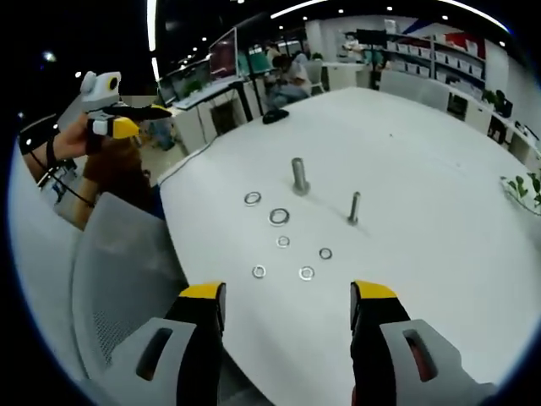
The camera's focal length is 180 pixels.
### Compute the depth of the thin small bolt at (354, 207) in camera coordinates. Answer in centimeters. Number only.
22.8

### What depth would a depth sensor at the camera report for the spot at (427, 246) (centimeters)? Number only.
19.2

### What's the distance to the large hex-headed bolt at (300, 177) from the camera position (centimeters)? Number only.
29.5

### Tell me the distance from the viewpoint to the spot at (324, 335). Answer in centimeters. Number only.
15.9

### I'd like the distance from the camera to the spot at (387, 232). Answer in centimeters. Number only.
22.8

### What distance is the spot at (323, 279) from the camera at (centimeters)? Number only.
20.8

### From where this photo was taken, how far away is the spot at (374, 182) (centimeters)? Number only.
30.1

